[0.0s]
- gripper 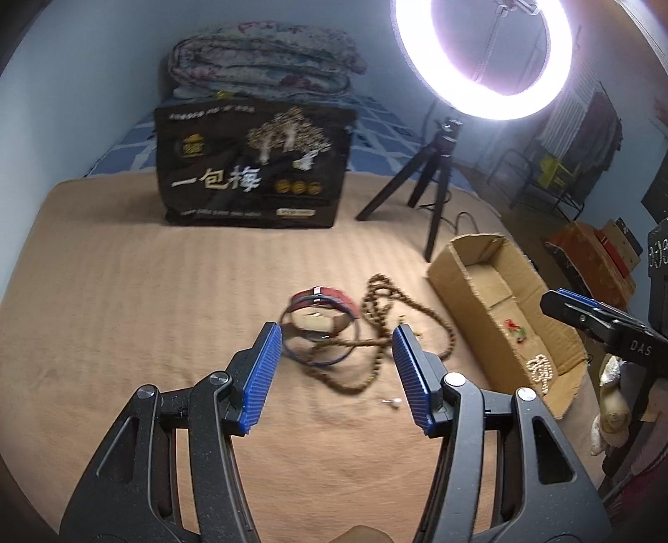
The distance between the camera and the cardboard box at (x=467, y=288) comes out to 26.0 centimetres.
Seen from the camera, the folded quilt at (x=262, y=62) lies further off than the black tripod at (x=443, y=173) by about 38.3 centimetres.
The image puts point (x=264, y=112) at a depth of 24.1 centimetres.
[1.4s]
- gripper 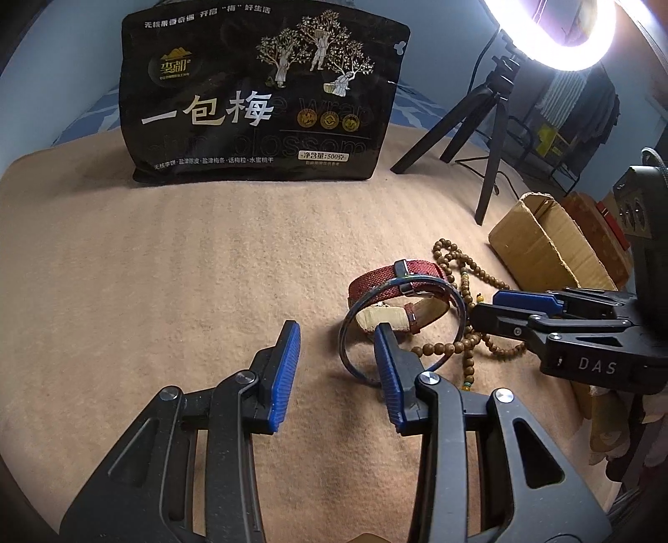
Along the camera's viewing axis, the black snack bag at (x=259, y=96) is 17.0 centimetres out.
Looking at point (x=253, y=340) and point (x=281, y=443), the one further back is point (x=253, y=340).
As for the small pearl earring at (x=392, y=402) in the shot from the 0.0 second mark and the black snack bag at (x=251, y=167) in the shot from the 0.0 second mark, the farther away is the black snack bag.
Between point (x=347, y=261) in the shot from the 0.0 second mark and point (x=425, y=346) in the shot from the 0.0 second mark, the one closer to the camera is point (x=425, y=346) in the shot from the 0.0 second mark.
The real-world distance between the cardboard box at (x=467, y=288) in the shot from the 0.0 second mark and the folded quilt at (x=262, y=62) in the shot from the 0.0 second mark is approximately 96.7 centimetres.
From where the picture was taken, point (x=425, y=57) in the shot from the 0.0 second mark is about 19.5 centimetres away.
